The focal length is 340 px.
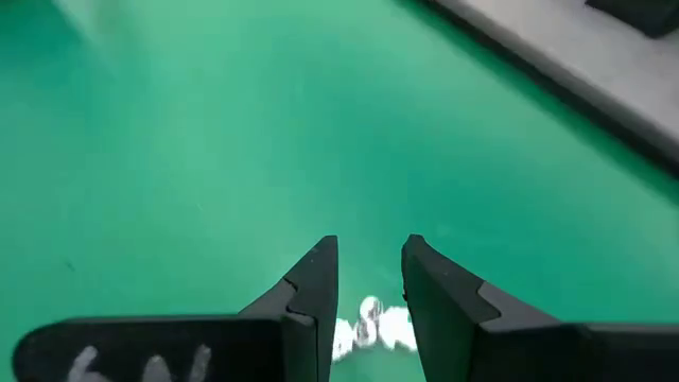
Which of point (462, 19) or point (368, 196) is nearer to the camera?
point (368, 196)

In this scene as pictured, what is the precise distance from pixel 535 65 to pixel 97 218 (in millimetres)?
381

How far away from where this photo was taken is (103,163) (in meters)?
0.258

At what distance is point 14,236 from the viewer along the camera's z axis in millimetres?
221

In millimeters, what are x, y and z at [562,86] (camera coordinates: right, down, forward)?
(197, -95, 305)

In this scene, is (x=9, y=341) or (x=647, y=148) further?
(x=647, y=148)

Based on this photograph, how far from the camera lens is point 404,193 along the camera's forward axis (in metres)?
0.251

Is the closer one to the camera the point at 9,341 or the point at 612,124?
the point at 9,341

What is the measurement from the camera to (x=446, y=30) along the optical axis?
36.8cm

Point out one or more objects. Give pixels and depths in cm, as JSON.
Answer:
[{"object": "lone white figurine", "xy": [371, 326], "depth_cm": 19.6}]

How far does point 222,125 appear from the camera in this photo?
28.5 cm

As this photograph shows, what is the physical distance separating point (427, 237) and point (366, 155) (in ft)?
0.266

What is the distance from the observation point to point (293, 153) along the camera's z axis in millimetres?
270

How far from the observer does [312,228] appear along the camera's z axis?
0.762 feet

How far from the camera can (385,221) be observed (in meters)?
0.237

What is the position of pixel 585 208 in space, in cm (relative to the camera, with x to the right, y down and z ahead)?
(17.9, 1.2, 25.2)

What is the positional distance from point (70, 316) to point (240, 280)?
0.310ft

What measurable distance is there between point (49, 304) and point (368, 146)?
0.755 ft
